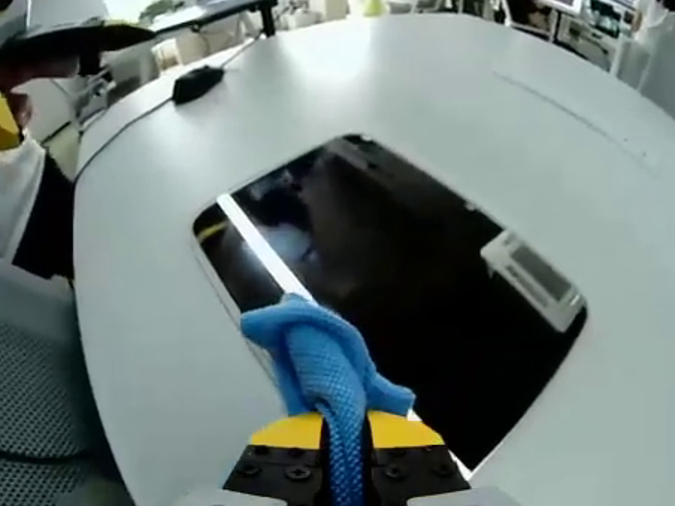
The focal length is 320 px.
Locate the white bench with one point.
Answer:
(671, 355)

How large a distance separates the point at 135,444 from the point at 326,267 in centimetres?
14.9

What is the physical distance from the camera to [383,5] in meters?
2.88

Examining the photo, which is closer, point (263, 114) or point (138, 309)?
point (138, 309)

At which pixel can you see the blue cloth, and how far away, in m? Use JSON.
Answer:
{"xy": [324, 382], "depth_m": 0.106}

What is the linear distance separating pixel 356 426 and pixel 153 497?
11.8 cm

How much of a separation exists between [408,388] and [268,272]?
0.326ft

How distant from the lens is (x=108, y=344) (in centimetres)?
15.7

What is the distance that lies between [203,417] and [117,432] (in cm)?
6.0

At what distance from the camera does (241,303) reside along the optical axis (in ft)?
0.54

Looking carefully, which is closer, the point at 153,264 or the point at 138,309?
the point at 138,309

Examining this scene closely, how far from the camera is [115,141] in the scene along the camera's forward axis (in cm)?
34.1

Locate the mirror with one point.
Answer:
(409, 281)

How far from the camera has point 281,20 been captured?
388.9cm

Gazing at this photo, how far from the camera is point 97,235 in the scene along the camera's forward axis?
0.728 ft

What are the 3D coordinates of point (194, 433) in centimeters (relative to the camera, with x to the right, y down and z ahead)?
(-7.0, 8.8, 12.5)

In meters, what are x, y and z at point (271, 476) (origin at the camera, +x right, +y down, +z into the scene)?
(-0.016, 0.054, 0.061)

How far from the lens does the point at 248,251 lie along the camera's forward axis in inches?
7.41

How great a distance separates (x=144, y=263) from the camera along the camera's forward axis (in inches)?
7.69

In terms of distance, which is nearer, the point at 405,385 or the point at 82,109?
the point at 405,385
